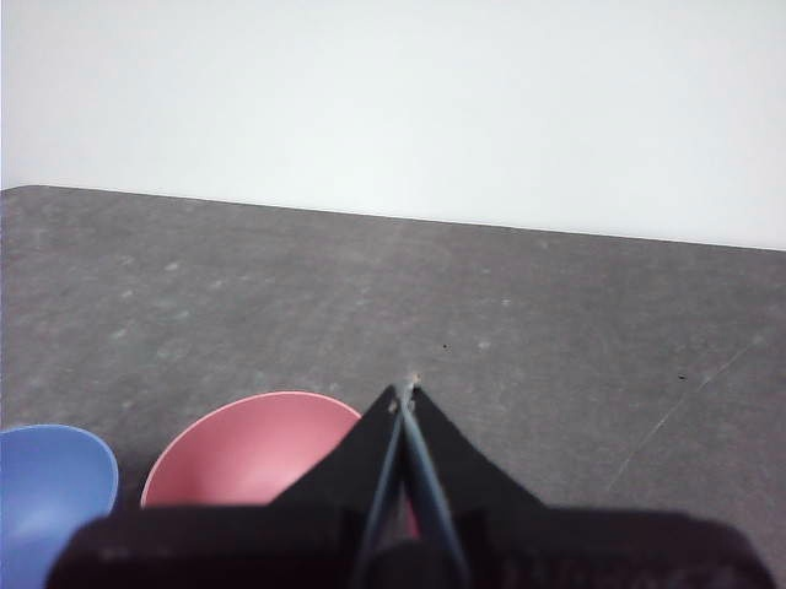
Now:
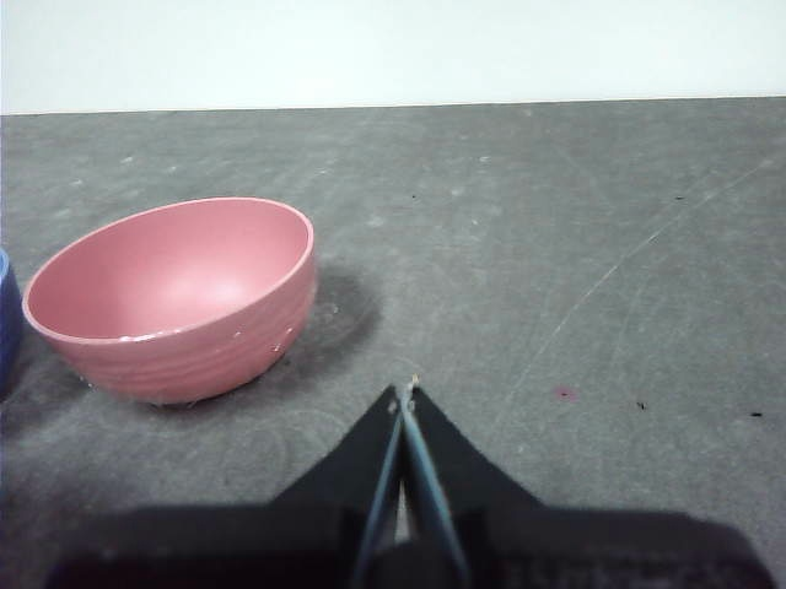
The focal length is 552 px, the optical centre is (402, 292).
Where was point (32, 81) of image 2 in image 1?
[71, 159]
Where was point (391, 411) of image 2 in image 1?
on the gripper
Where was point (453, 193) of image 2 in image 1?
[481, 346]
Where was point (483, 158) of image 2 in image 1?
[505, 302]
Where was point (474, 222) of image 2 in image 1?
[502, 388]
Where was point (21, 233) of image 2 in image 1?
[82, 358]
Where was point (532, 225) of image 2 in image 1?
[553, 397]
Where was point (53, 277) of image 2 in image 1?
[157, 482]
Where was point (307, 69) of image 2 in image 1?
[341, 179]
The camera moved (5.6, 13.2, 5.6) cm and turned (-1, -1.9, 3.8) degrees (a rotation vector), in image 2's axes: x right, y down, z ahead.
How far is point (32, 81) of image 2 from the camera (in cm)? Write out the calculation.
Same point in image 1: (71, 159)
Lens distortion: small
With the camera's turn undone = (71, 159) rotated by (1, 1.9, -3.8) degrees = (86, 173)
Shift in y = 173 - 81 = 92 px
Pixels from centre = 173 - 292 = -119 px
Depth = (focal length × move down - pixels from centre × move ahead) / shift = (552 × 13.2 - (-119) × 5.6) / 92 = (7286.4 - (-666.4)) / 92 = 7952.8 / 92 = 86.4 cm
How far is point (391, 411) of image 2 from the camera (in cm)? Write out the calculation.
Same point in image 1: it moves with the camera, so can't triangulate
Depth ≈ 11.2 cm
